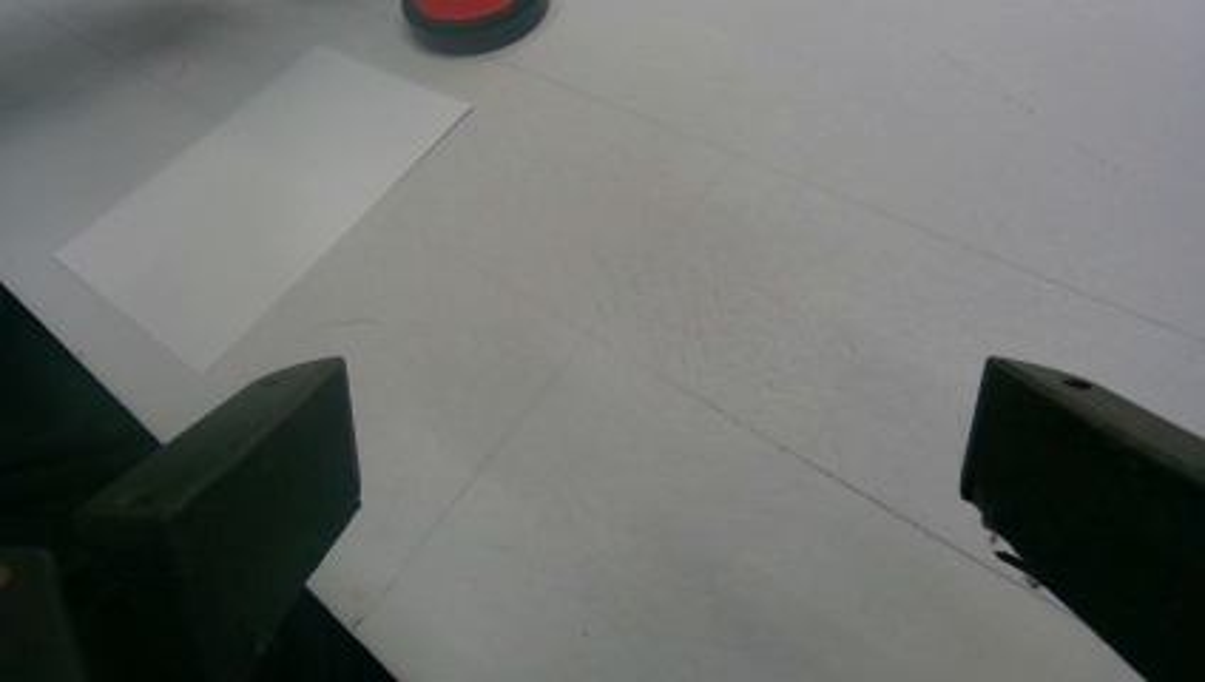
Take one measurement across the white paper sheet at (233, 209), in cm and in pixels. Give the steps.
True size ~ 14.4 cm
Opposite edges: (130, 313), (374, 70)
Size in pixels = sqrt((374 - 130)**2 + (313 - 70)**2) = 344 px
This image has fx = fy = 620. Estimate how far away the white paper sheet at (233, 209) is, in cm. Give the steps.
Distance from the camera = focal length * true size / size in pixels = 620 * 14.4 / 344 = 26.0 cm
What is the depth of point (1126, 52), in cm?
23.0
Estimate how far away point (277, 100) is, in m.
0.281
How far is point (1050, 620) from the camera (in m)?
0.145
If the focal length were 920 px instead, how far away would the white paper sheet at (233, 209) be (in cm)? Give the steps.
Distance from the camera = focal length * true size / size in pixels = 920 * 14.4 / 344 = 38.5 cm
